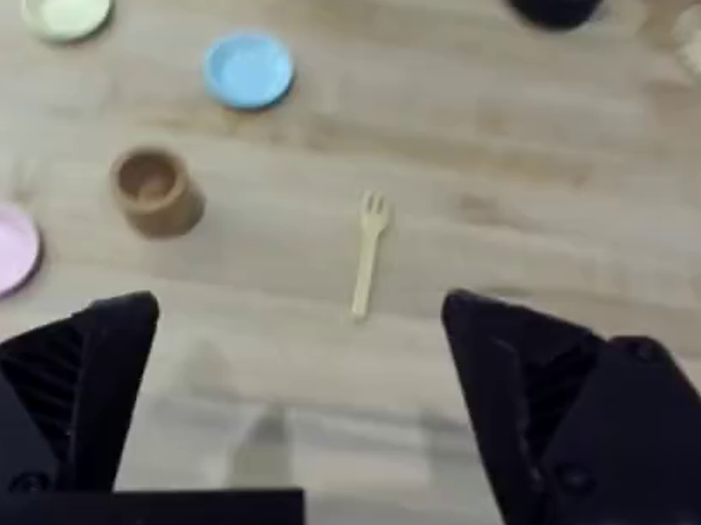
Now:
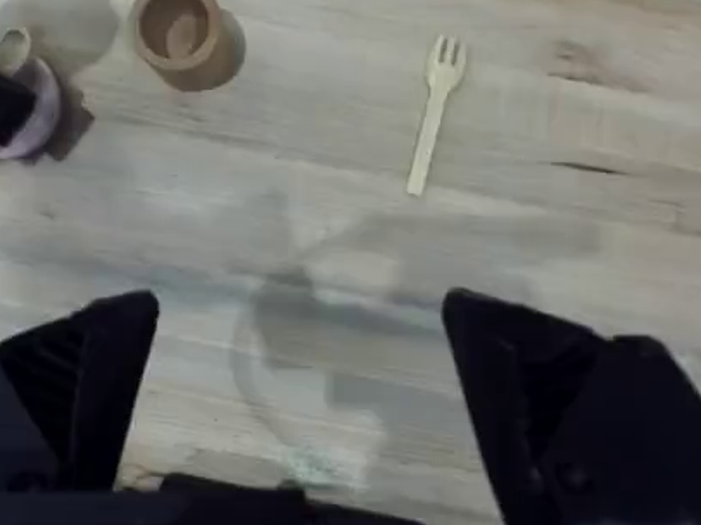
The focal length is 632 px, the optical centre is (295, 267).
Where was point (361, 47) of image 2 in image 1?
[303, 202]
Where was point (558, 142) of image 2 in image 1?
[474, 272]
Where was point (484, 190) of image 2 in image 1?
[418, 314]
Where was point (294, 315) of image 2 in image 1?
[253, 436]
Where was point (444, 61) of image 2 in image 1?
[372, 211]
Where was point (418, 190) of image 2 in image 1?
[361, 311]
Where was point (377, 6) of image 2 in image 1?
[313, 172]
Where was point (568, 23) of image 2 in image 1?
[467, 182]
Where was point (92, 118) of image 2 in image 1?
[68, 264]
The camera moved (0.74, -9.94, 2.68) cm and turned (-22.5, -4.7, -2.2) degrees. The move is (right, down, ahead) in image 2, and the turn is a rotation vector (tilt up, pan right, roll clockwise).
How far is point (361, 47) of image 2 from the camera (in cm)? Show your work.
Match in image 1: (303, 202)
Lens distortion: small
Corrected for the turn = (303, 202) rotated by (22.5, 4.7, 2.2) degrees = (368, -74)
Disparity in y = -74 - 47 = -121 px
Pixels from centre = -74 - 267 = -341 px
Depth = (focal length · move down - pixels from centre · move ahead) / disparity = (632 · (-9.94) - (-341) · 2.68) / (-121) = (-6282.08 - (-913.88)) / (-121) = -5368.2 / (-121) = 44.4 cm
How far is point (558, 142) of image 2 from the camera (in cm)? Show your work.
Match in image 1: (474, 272)
Lens distortion: small
Corrected for the turn = (474, 272) rotated by (22.5, 4.7, 2.2) degrees = (553, 16)
Disparity in y = 16 - 142 = -126 px
Pixels from centre = 16 - 267 = -251 px
Depth = (focal length · move down - pixels from centre · move ahead) / disparity = (632 · (-9.94) - (-251) · 2.68) / (-126) = (-6282.08 - (-672.68)) / (-126) = -5609.4 / (-126) = 44.5 cm
